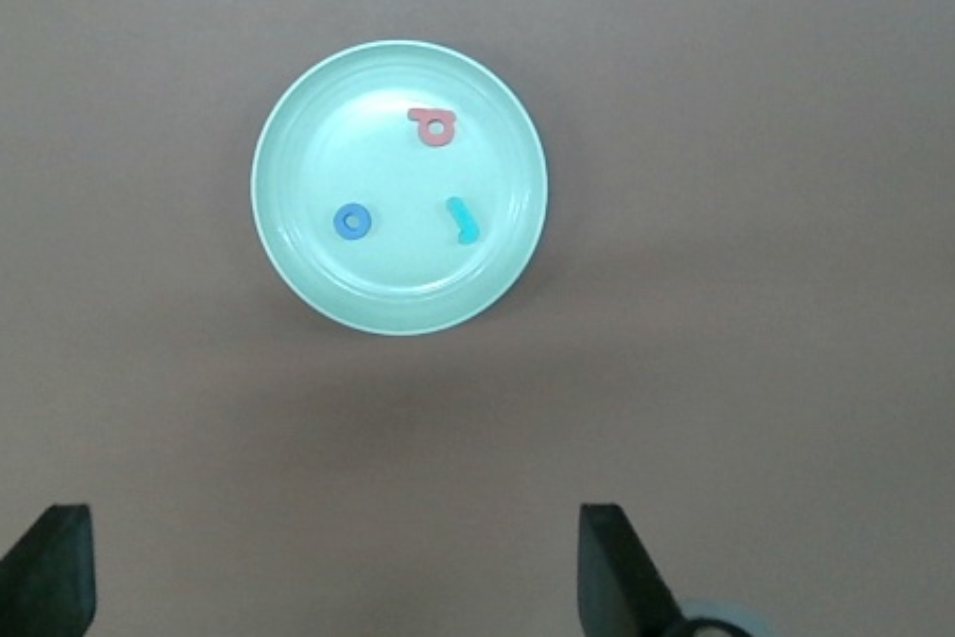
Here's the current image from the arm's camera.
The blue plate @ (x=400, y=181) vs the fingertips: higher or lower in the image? Higher
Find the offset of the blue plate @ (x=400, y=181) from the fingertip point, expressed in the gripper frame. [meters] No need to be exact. Right by 0.02 m, up by 0.05 m, forward by 0.41 m
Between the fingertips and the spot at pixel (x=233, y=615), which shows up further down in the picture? The spot at pixel (x=233, y=615)
